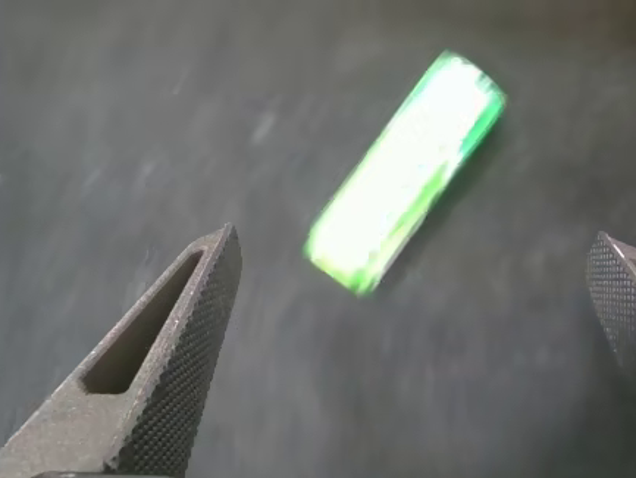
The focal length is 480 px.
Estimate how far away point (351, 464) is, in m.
0.195
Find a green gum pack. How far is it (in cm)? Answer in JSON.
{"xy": [369, 221], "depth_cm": 16.9}
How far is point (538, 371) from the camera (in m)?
0.189
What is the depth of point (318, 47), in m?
0.183
